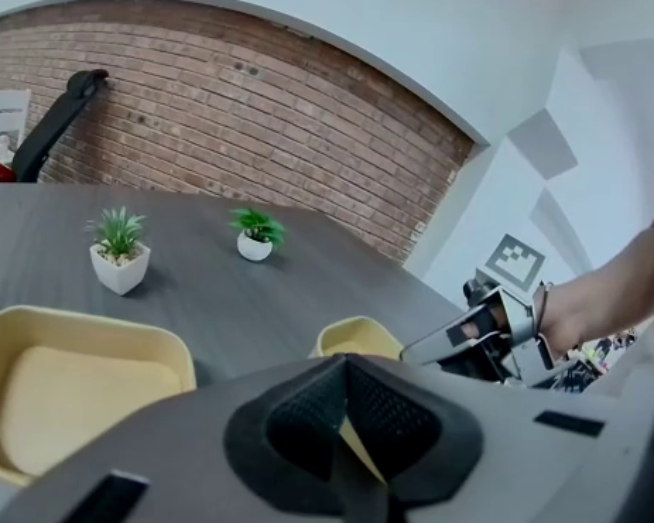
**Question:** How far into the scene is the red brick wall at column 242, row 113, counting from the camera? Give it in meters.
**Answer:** approximately 0.756 m

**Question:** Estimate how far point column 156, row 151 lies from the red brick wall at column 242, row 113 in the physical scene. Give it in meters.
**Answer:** approximately 0.460 m

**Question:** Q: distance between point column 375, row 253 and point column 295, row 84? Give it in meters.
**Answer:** approximately 0.776 m

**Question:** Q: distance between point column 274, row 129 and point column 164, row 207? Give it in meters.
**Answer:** approximately 0.621 m

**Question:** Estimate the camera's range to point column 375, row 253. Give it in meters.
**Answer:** approximately 0.761 m

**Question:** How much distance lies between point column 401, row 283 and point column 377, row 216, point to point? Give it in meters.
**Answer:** approximately 0.487 m

